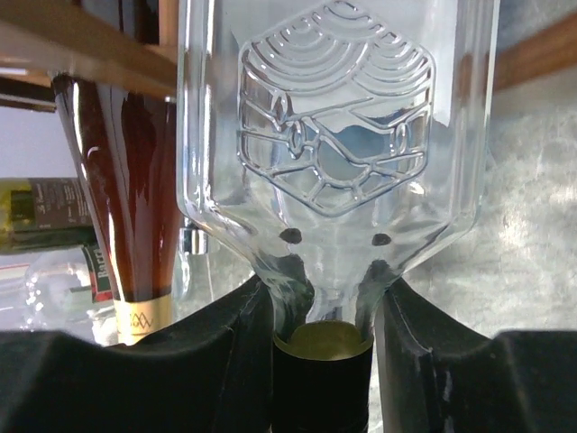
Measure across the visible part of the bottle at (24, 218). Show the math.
Physical span ≈ 6.9 cm
Edge pixels: (21, 179), (27, 252)
Apparent span = √((27 - 21)² + (252 - 179)²) = 73 px
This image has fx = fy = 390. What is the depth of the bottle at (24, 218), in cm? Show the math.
Depth = focal length · physical span / apparent span = 390 · 6.9 / 73 = 36.9 cm
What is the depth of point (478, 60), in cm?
7.1
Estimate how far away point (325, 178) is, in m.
0.074
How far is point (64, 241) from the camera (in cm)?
38.9
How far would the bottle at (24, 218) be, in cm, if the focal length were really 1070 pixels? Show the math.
Depth = focal length · physical span / apparent span = 1070 · 6.9 / 73 = 101.1 cm
